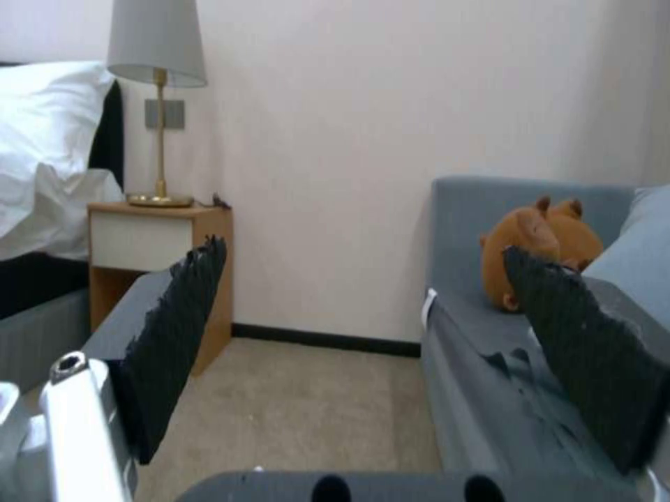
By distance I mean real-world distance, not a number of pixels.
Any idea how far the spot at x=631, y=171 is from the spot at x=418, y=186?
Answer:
around 30.7 in
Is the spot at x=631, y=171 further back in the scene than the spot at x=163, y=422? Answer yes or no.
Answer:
yes
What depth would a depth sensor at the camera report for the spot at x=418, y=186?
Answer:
around 53.9 in
